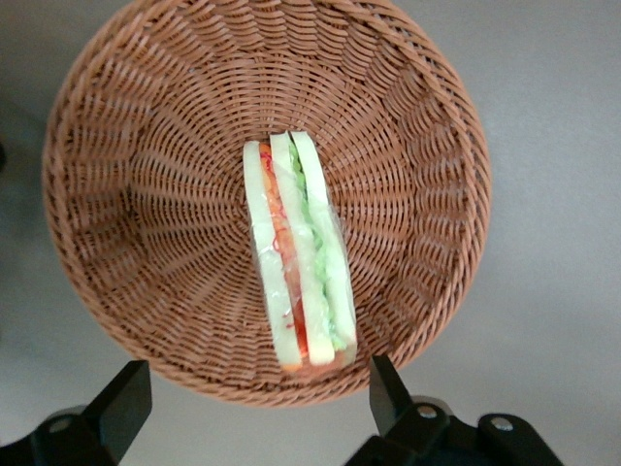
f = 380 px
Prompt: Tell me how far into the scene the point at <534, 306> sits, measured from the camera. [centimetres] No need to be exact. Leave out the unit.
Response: 32

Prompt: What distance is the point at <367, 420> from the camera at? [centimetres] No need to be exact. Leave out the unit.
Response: 35

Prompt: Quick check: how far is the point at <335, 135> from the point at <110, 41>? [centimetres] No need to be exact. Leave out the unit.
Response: 15

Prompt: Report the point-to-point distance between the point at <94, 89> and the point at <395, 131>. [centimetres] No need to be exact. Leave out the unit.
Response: 20

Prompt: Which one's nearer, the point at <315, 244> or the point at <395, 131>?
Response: point at <315, 244>

